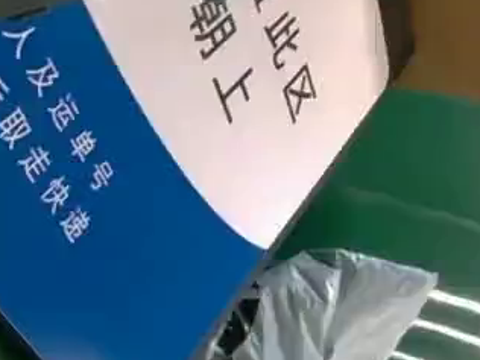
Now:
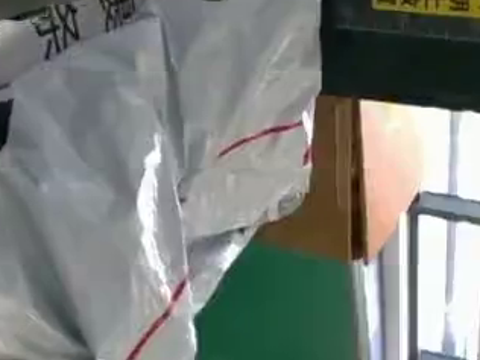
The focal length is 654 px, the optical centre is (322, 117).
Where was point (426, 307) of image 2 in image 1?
out of view
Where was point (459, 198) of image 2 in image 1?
out of view
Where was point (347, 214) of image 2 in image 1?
out of view
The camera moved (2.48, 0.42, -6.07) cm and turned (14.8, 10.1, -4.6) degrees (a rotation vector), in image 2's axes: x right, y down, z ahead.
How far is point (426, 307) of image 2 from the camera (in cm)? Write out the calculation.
Match in image 1: out of view, so can't triangulate
Estimated depth ≈ 273.6 cm
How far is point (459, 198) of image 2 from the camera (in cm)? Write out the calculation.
Match in image 1: out of view, so can't triangulate
Estimated depth ≈ 255.8 cm
